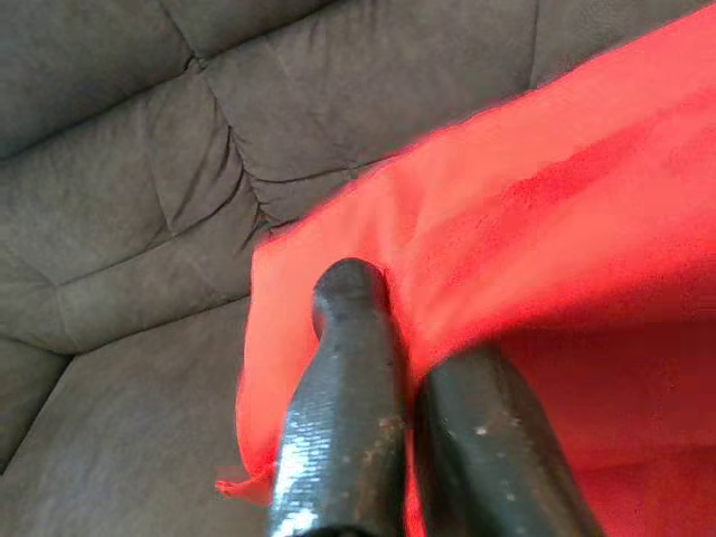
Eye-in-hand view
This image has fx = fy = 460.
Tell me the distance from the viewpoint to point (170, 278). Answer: approximately 66.5 cm
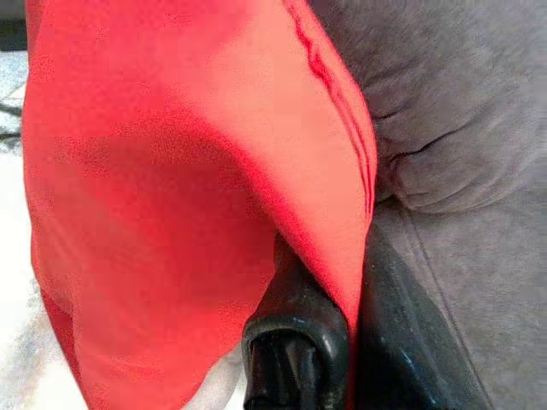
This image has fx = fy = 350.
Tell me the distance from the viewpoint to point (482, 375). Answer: approximately 19.4 cm
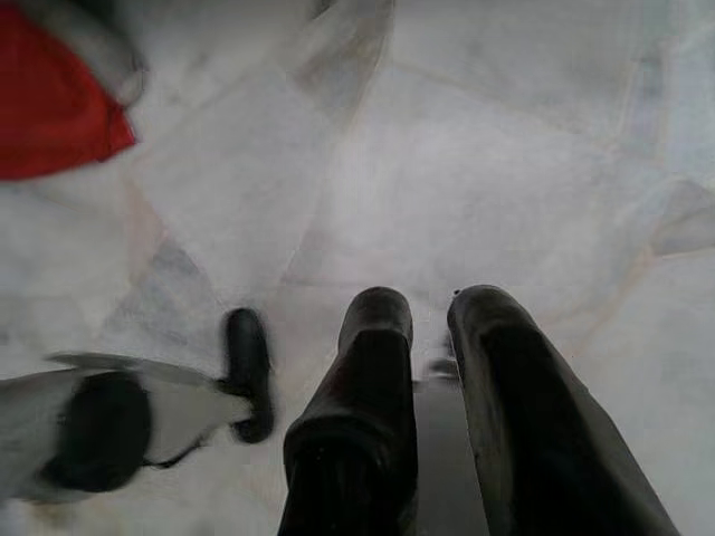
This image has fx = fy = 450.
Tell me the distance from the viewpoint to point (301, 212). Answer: approximately 64.2 cm
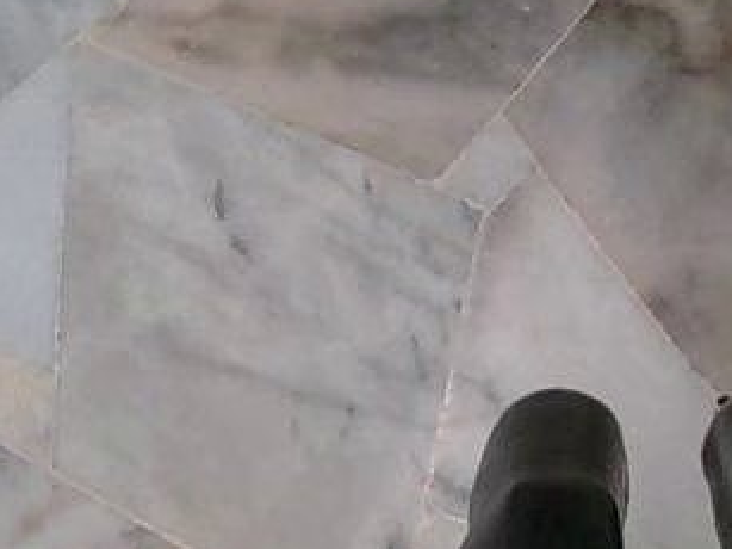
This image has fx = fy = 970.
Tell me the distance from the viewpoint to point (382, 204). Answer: approximately 70.5 cm
